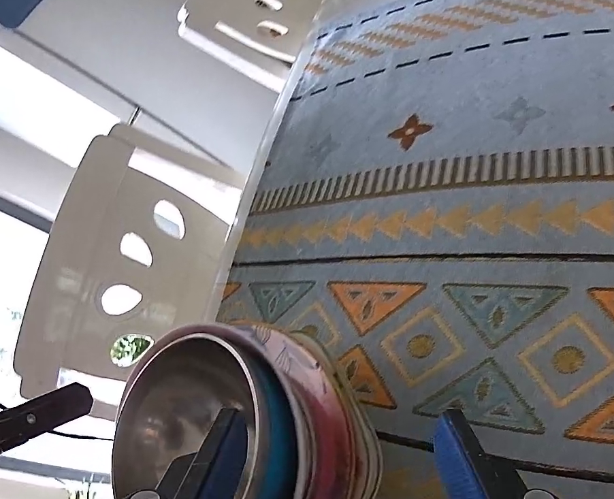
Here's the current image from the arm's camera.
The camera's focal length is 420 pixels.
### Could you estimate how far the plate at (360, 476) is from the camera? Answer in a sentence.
From the lens, the plate at (360, 476) is about 20.7 cm away.

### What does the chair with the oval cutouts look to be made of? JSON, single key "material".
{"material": "plastic"}

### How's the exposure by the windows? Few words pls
Blown out, very bright

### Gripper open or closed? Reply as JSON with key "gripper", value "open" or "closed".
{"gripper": "open"}

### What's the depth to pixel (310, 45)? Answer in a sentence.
Looking through the camera, pixel (310, 45) is about 54.3 cm away.

